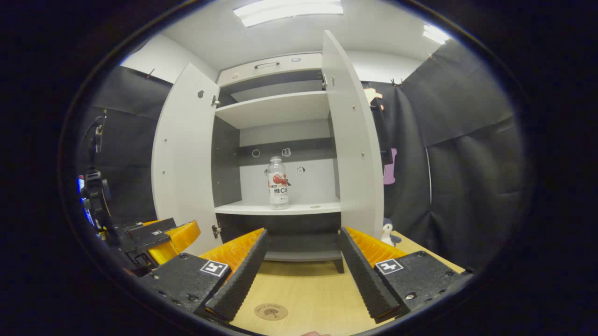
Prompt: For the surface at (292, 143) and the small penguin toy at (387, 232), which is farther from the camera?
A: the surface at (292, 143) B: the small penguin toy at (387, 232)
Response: A

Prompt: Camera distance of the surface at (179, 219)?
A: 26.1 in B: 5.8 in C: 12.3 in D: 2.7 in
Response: C

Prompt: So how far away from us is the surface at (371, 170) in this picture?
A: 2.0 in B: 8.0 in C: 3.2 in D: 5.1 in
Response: B

